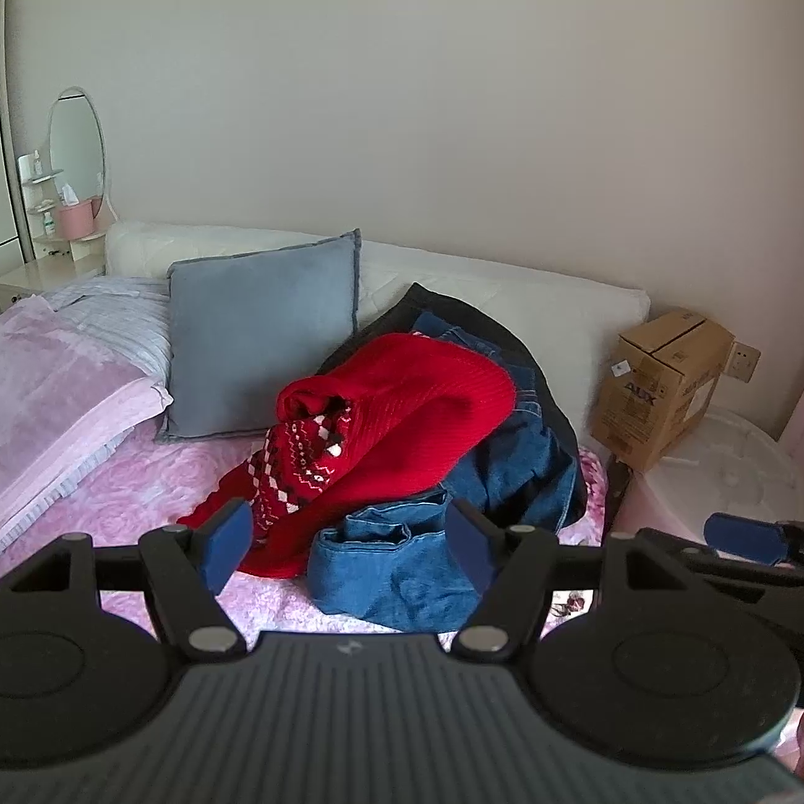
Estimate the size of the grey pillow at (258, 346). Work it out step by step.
True size: about 35.9 cm
Endpoints: (255, 432), (263, 252)
Size in the image = sqrt((263 - 255)^2 + (432 - 252)^2) = 180 px
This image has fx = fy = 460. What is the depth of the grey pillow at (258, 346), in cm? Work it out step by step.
Distance from the camera = focal length * true size / size in the image = 460 * 35.9 / 180 = 91.7 cm
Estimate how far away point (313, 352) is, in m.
0.859
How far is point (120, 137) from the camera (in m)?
1.232
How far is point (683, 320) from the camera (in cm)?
73.7
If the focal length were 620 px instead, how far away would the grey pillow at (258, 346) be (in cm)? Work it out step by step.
Distance from the camera = focal length * true size / size in the image = 620 * 35.9 / 180 = 123.7 cm
